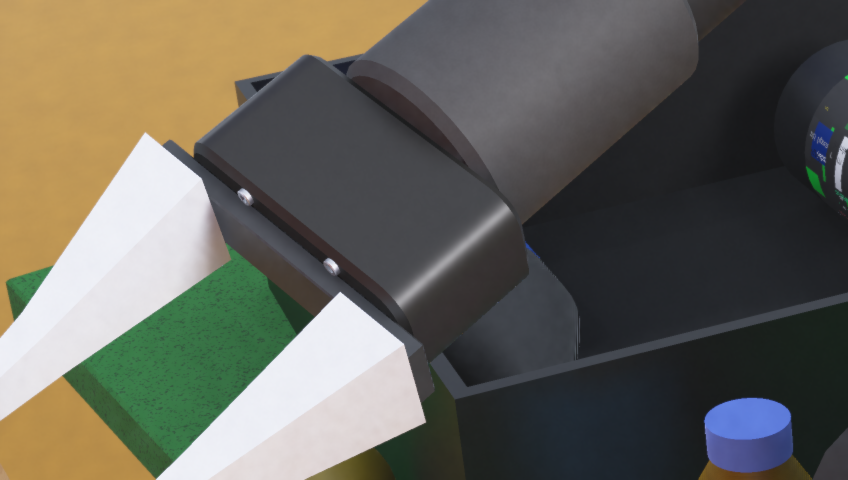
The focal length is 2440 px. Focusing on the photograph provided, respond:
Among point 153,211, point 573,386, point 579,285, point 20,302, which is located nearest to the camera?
point 153,211

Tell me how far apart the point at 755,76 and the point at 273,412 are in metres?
0.801

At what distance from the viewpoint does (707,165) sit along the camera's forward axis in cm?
136.7

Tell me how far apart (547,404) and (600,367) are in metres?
0.025

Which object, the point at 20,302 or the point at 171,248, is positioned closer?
the point at 171,248

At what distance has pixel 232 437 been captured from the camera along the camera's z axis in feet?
1.958

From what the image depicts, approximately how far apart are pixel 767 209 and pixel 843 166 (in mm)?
104

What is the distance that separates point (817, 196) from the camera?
4.387ft

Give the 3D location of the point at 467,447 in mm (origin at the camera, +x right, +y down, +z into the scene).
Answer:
(17, 79, 931)

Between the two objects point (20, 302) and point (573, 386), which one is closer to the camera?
point (573, 386)

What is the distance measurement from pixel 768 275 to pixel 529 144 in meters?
0.641

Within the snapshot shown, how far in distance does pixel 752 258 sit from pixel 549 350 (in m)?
0.225

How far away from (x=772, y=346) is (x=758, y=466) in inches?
4.60

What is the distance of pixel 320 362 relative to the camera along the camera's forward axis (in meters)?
0.600

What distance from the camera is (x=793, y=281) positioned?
1244 mm

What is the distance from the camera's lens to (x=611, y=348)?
1202 mm

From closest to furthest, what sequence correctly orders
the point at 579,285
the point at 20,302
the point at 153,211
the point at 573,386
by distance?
the point at 153,211 → the point at 573,386 → the point at 579,285 → the point at 20,302

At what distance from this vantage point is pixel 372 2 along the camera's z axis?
4423 mm

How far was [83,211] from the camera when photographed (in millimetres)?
3682

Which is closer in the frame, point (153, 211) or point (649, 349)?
point (153, 211)

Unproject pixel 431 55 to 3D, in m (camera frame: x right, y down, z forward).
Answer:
(0.002, -0.048, 0.632)

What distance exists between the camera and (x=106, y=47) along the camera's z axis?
14.369ft

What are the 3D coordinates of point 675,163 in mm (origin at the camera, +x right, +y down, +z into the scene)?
(140, -43, 1361)
